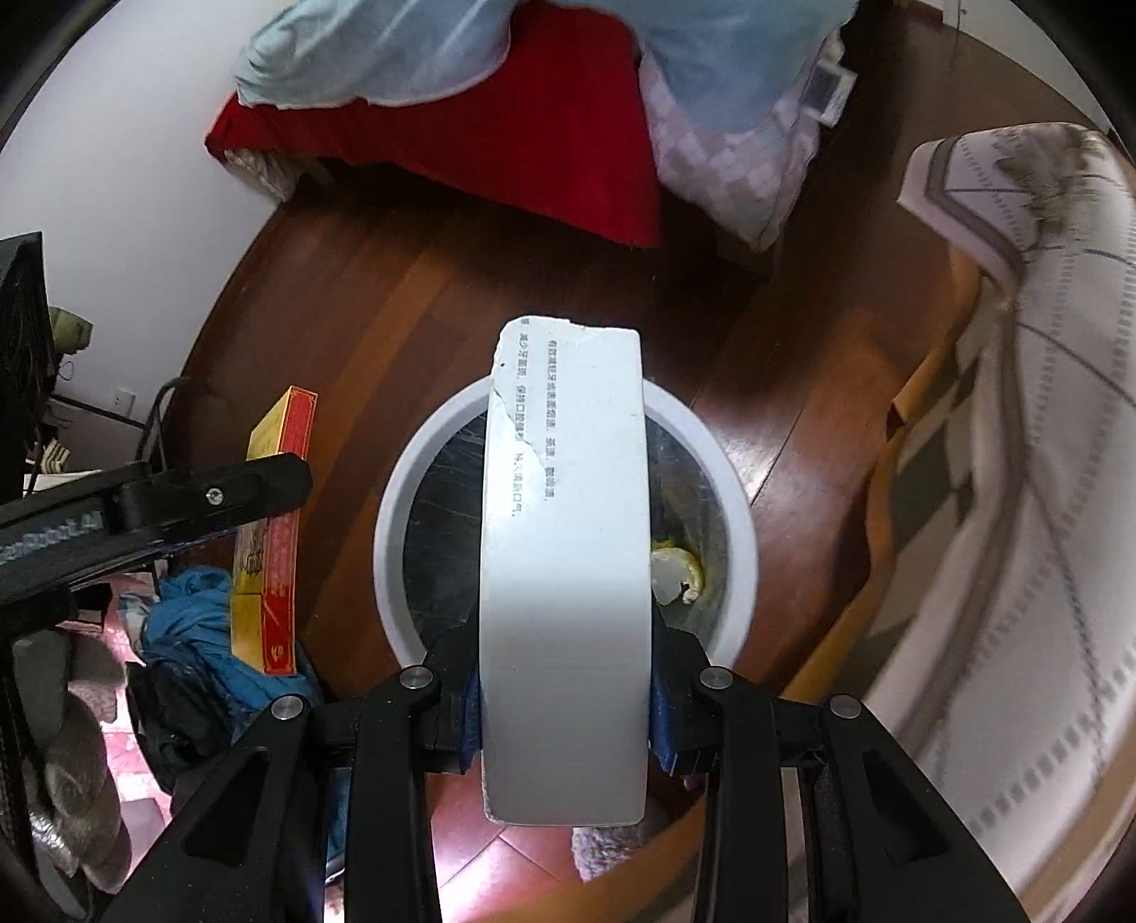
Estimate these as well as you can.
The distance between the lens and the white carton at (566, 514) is 0.093 meters.
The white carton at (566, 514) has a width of 0.035 meters.
